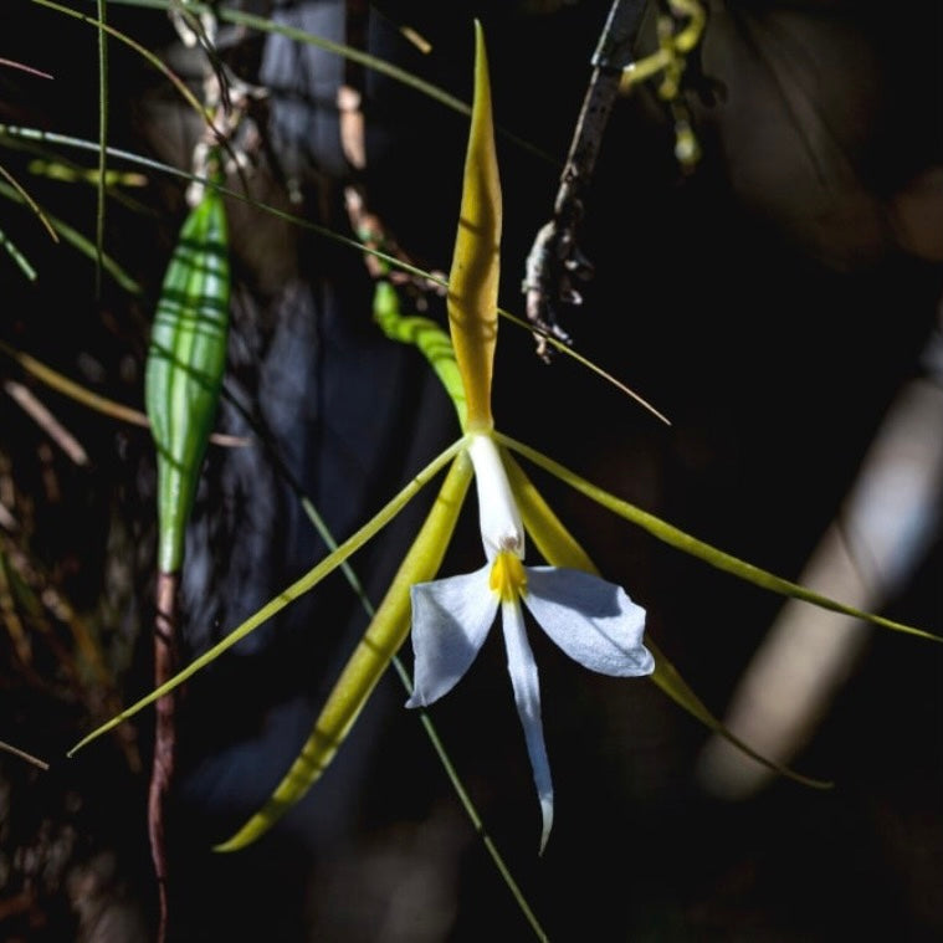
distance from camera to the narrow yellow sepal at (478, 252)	17 centimeters
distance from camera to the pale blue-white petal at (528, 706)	17 centimeters
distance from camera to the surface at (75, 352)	24 centimeters
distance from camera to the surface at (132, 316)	24 centimeters
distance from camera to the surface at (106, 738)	23 centimeters
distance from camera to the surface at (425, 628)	17 centimeters
